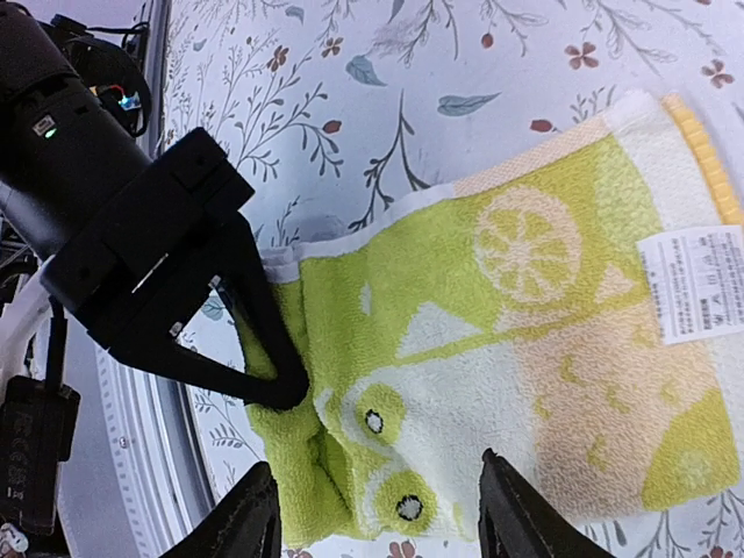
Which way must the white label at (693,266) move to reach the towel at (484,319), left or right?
Left.

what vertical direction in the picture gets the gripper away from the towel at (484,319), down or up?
Down.

